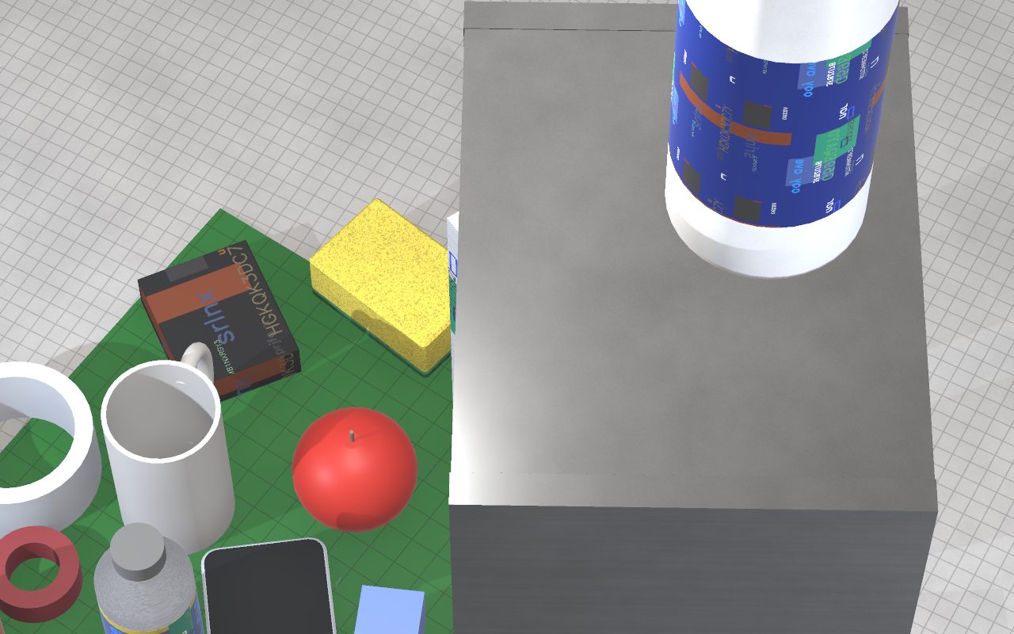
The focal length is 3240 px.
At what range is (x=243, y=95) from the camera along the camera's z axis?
2.10 metres

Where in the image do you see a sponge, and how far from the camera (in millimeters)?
(389, 284), 1975 millimeters

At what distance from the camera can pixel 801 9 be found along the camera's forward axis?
48.50 inches

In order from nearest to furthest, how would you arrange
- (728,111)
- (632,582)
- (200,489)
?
(728,111) < (632,582) < (200,489)

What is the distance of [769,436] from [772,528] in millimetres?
39

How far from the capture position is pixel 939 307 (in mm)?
2014

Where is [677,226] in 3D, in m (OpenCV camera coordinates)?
(0.074, -0.039, 1.401)

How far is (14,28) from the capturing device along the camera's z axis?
213.2cm

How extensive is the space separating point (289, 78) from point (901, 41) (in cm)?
72.4

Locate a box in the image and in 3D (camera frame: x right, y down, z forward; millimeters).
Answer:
(223, 318), at (-173, 1, 1976)

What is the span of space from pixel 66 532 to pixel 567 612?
58.9 centimetres

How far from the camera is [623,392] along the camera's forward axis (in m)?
1.36

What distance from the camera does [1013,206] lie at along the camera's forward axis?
6.740 ft

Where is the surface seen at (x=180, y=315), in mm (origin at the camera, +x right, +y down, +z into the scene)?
(-199, -1, 1977)

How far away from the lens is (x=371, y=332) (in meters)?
1.99

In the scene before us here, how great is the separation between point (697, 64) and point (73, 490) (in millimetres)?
726

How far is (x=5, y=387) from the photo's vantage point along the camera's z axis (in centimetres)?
194.0

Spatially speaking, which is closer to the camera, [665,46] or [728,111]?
[728,111]

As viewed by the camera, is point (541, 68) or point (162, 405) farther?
point (162, 405)
